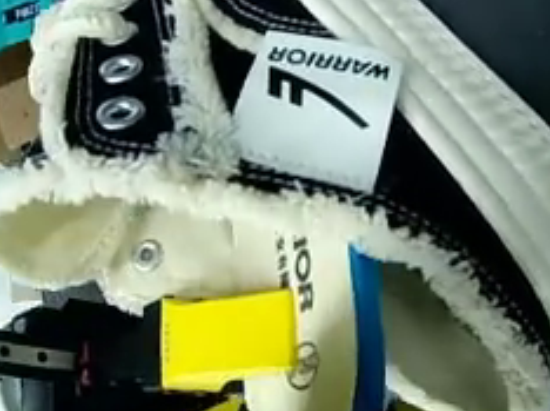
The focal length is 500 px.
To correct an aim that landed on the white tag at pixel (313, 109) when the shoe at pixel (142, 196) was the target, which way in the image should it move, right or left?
left
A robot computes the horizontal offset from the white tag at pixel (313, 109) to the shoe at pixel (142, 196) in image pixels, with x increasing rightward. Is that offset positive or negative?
negative
